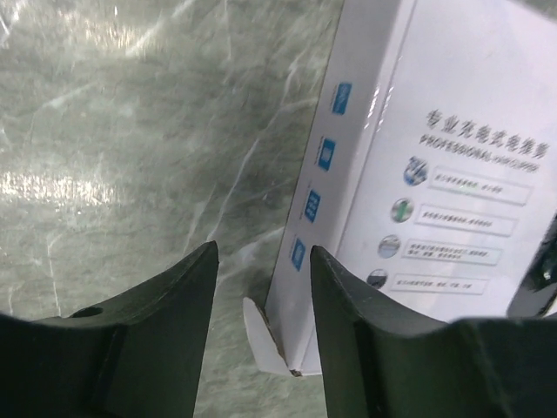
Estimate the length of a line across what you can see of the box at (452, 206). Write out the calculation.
Physical span: about 15.7 cm
Edge pixels: (305, 157), (542, 237)
Span in pixels = sqrt((542 - 305)^2 + (237 - 157)^2) = 250 px
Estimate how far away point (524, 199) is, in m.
0.196
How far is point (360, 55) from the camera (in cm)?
16.1
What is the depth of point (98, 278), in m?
0.200
